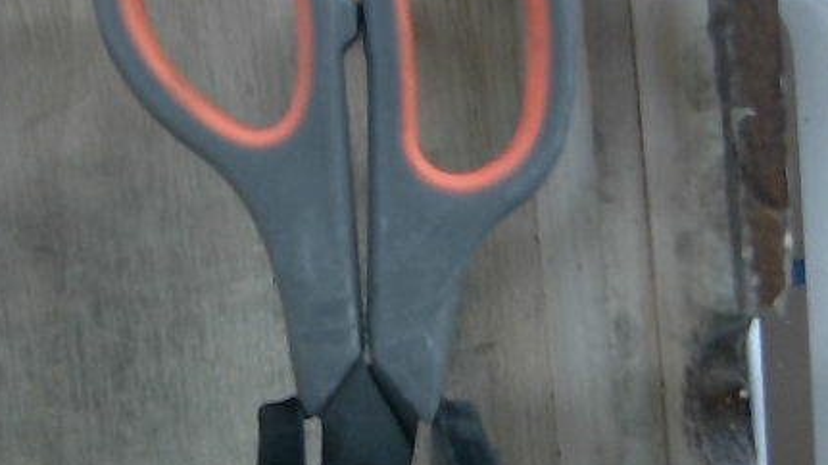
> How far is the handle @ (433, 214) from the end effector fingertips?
About 5.1 centimeters.
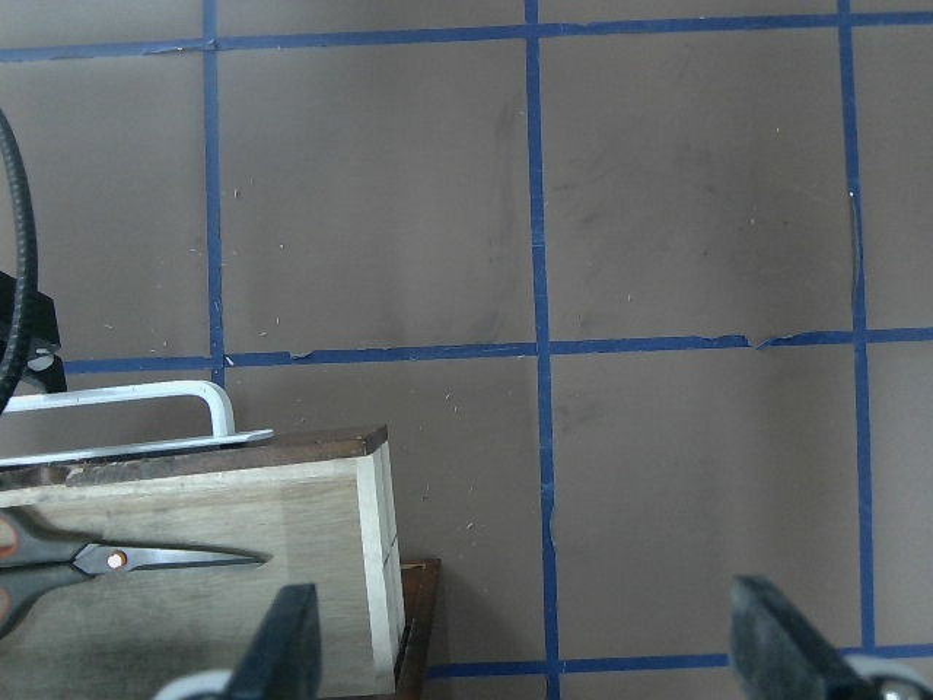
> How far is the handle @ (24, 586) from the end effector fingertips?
About 28.5 centimeters.
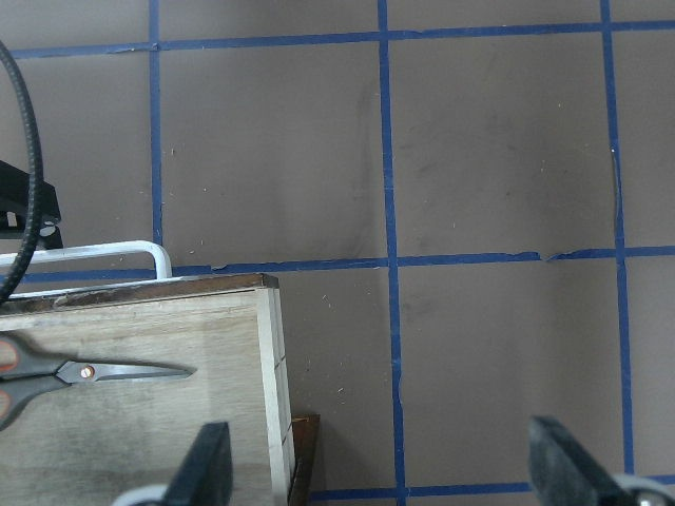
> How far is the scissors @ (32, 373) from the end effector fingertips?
About 26.5 centimeters.
